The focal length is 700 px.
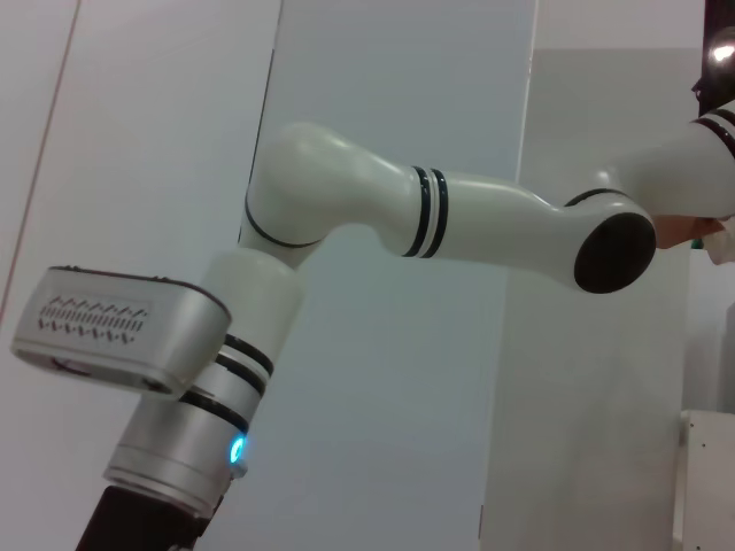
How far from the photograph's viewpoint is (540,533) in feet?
5.310

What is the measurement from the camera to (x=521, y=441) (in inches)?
65.48

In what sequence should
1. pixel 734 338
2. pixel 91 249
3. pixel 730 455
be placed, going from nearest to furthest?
pixel 91 249, pixel 730 455, pixel 734 338

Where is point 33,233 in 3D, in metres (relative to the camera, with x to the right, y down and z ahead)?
(-0.299, -0.041, 0.648)

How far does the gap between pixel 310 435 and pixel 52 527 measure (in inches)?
13.50

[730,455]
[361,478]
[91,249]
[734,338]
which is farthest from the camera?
[734,338]

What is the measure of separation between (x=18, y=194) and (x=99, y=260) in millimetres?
121

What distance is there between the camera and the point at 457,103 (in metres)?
1.028

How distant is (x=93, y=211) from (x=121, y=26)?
20.0cm

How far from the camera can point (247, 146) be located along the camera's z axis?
3.298ft

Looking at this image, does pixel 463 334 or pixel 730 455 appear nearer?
pixel 463 334

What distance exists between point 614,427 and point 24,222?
4.648 feet

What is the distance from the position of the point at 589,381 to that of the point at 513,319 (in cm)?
22.8

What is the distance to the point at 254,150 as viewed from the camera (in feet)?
3.366

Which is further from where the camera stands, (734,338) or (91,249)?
(734,338)

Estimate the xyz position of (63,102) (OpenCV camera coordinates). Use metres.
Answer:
(-0.282, -0.168, 0.673)

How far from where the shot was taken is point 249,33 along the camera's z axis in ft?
3.249

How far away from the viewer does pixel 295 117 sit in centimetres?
103.5

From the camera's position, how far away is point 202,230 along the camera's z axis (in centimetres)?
90.8

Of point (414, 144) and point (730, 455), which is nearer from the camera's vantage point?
point (414, 144)

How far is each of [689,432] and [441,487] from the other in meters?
0.981

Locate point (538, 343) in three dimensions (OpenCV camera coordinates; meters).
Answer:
(0.434, 0.160, 1.709)

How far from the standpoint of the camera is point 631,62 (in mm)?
1895
